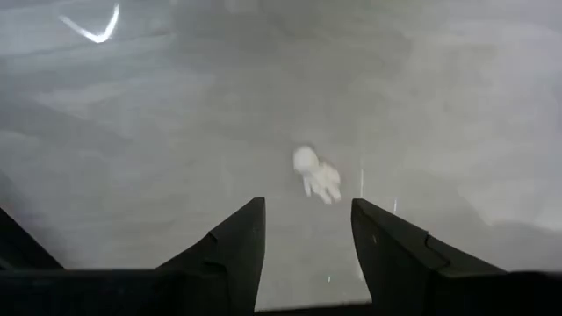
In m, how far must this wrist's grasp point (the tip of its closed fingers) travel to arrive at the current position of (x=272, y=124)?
0.051

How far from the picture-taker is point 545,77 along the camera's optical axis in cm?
12.5

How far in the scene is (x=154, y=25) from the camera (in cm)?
11.4

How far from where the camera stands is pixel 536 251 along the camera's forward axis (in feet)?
0.654

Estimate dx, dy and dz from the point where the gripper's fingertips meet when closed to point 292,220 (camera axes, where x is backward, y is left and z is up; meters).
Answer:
(-0.073, 0.004, -0.019)

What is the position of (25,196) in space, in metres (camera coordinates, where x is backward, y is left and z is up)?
(-0.171, 0.157, -0.022)

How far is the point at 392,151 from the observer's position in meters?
0.150

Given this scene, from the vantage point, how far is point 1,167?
15.8 centimetres

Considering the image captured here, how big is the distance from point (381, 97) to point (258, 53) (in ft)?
0.195

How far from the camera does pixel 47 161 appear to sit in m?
0.155

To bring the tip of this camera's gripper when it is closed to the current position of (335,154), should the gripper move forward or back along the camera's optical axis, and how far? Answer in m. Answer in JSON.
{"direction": "forward", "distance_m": 0.042}

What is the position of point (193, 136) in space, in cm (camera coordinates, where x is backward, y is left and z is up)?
(-14.5, 4.6, 1.2)

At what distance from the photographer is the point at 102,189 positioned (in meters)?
0.168

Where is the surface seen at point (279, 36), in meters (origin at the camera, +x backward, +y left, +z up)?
(-0.116, 0.002, 0.051)

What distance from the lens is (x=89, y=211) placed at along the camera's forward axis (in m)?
0.178

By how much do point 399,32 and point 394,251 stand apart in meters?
0.088

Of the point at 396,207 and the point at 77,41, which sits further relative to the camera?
the point at 396,207

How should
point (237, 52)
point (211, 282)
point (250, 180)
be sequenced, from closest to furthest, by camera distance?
1. point (211, 282)
2. point (237, 52)
3. point (250, 180)

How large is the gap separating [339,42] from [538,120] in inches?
4.26

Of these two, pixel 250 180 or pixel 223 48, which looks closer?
pixel 223 48

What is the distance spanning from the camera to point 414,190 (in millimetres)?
166

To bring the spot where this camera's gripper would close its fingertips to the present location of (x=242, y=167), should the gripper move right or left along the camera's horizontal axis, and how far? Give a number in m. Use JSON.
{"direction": "left", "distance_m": 0.033}

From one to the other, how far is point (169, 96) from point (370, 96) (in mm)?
93

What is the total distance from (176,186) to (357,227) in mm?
112

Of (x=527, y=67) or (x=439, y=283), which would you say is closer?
(x=439, y=283)

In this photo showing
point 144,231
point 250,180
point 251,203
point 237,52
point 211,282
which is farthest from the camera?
point 144,231

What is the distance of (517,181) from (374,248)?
13.3cm
